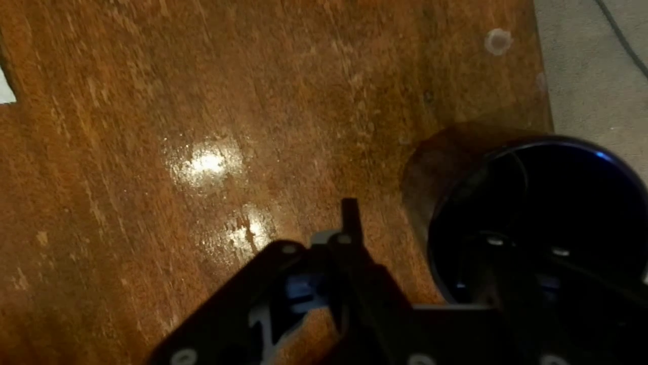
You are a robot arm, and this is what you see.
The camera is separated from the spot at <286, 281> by 109 mm.
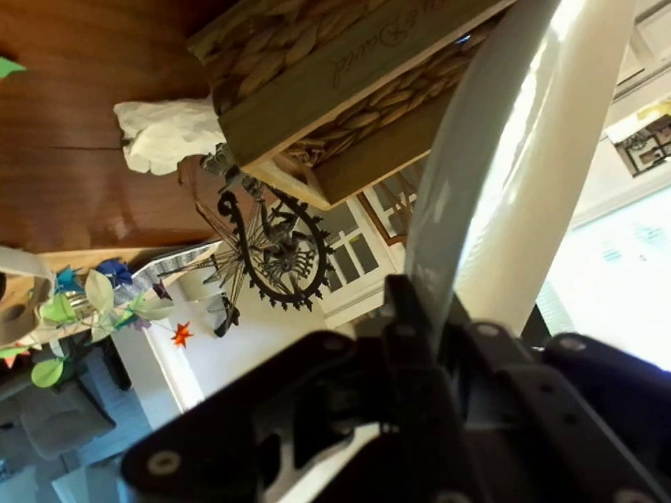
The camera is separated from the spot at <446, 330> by 139 mm.
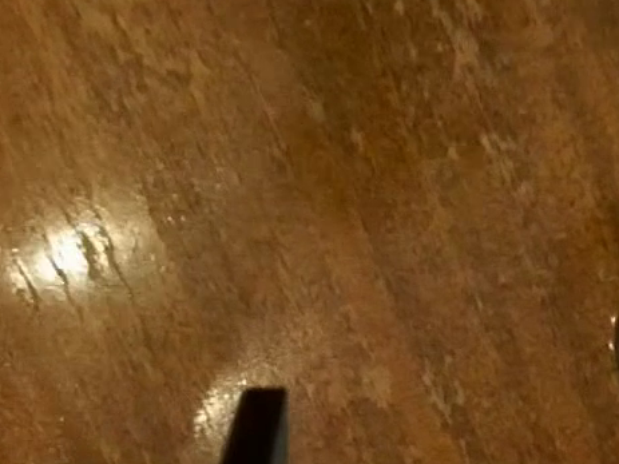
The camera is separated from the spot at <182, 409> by 389 mm.
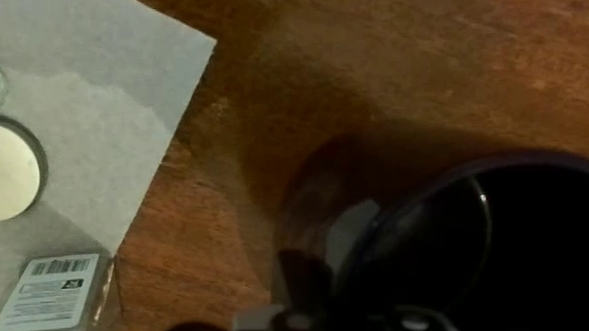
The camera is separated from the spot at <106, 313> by 248 mm.
